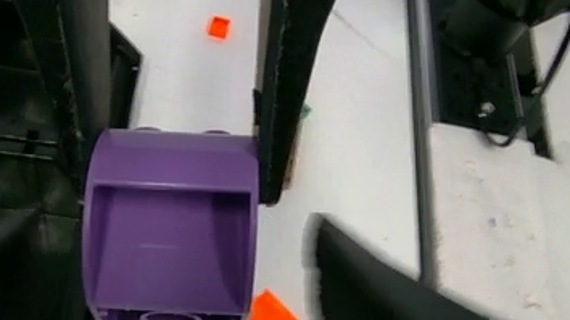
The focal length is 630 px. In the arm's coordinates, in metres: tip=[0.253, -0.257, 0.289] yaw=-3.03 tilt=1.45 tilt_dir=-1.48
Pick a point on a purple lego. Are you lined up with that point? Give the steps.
Purple lego: pixel (169, 233)
Where the gripper would land, going straight down: (172, 223)
Gap right in the image ≈ -0.001 m
Gap up in the image ≈ -0.013 m
Image right, in the arm's axes = (cos(yaw), sin(yaw)) = (cos(-3.03), sin(-3.03)) = (-0.994, -0.111)
Image up, in the arm's axes = (-sin(yaw), cos(yaw)) = (0.111, -0.994)
Move = gap right × image right + gap up × image up = -0.001 × (-0.994, -0.111) + (-0.013) × (0.111, -0.994) = (0.000, 0.013) m
Goal = tip + move = (0.253, -0.257) + (0.000, 0.013) = (0.253, -0.244) m
Length of the move = √(0.000² + 0.013²) = 0.013 m
Lined up (within 0.02 m)? 0.013 < 0.02, so yes
